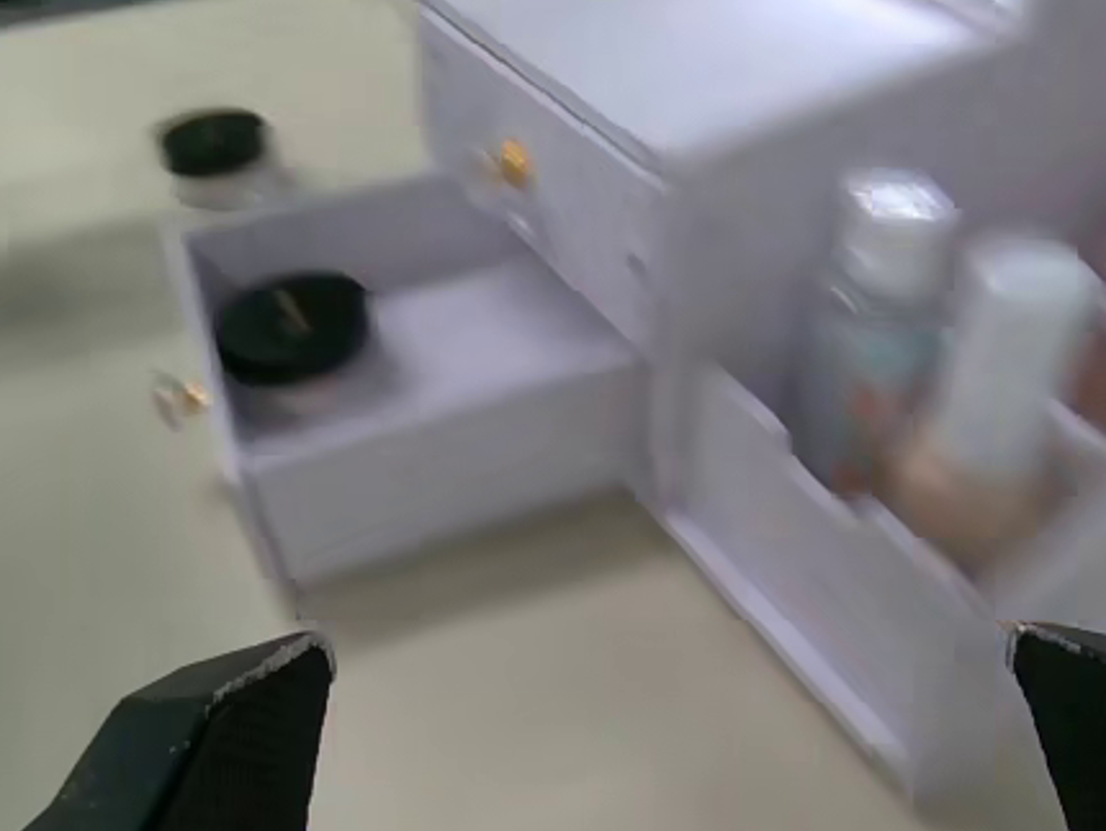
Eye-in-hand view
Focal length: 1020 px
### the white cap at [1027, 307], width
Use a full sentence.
A grasp on the white cap at [1027, 307] requires a jaw opening of about 2.4 centimeters.

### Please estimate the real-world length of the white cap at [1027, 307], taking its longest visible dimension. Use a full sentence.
Measured end to end, the white cap at [1027, 307] is approximately 5.0 centimeters.

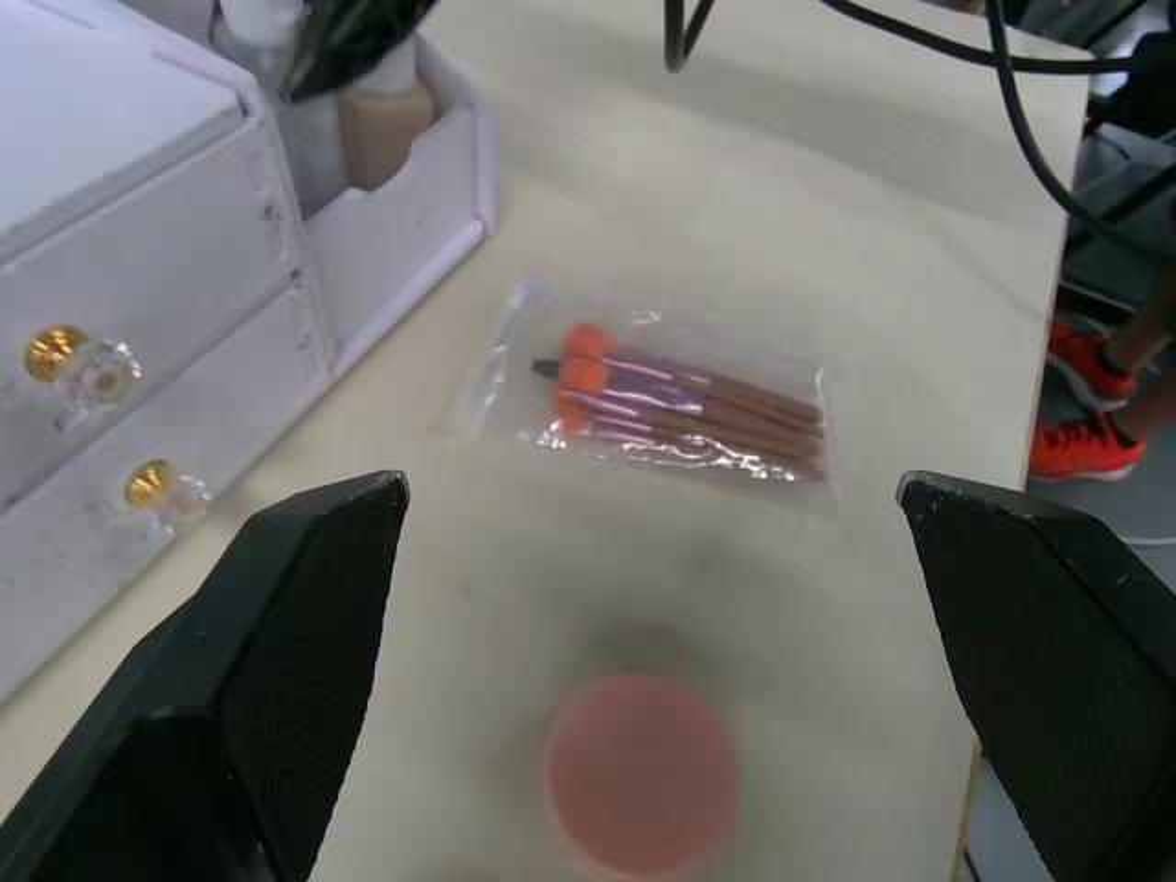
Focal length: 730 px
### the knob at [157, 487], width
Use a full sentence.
A grasp on the knob at [157, 487] requires a jaw opening of about 1.4 centimeters.

